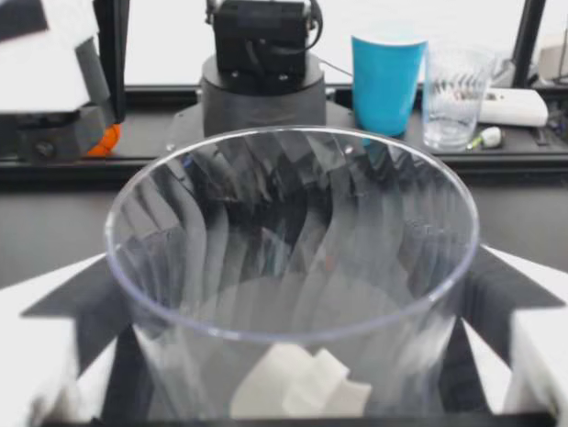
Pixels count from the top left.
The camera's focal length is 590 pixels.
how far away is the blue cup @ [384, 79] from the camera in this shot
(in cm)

Approx. 60.9 centimetres

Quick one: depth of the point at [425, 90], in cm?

Approx. 62.9 centimetres

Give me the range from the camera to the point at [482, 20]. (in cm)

Approx. 75.8 centimetres

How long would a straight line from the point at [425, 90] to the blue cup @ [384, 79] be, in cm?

Approx. 5.2 centimetres

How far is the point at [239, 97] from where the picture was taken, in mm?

Approx. 540 millimetres

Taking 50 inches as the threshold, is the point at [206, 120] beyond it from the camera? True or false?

False

